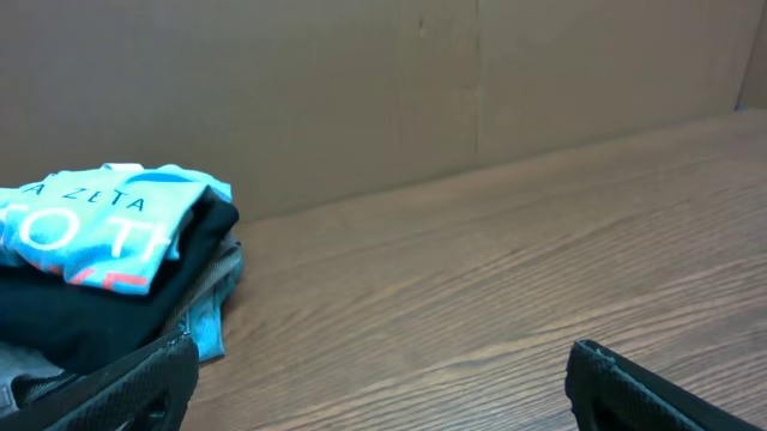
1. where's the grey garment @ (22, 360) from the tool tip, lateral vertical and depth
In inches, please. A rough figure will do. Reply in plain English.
Your fingertips get to the grey garment @ (22, 360) if you move the hand 10 inches left, 5 inches down and 5 inches forward.
